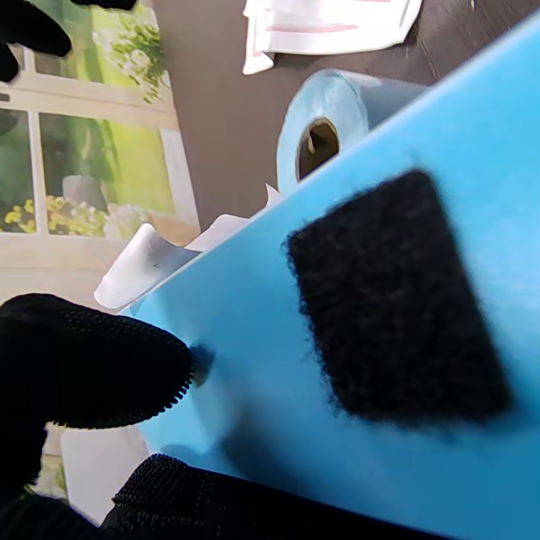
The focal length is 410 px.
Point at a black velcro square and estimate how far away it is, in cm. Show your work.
Location: (395, 301)
Edges: (349, 198), (432, 425)
Apparent size = √((432 − 349)² + (425 − 198)²) = 242 px
Real size ≈ 3.3 cm
Depth = focal length × real size ÷ apparent size = 410 × 3.3 ÷ 242 = 5.6 cm
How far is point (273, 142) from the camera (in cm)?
38.4
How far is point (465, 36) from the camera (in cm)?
20.4
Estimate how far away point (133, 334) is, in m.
0.08
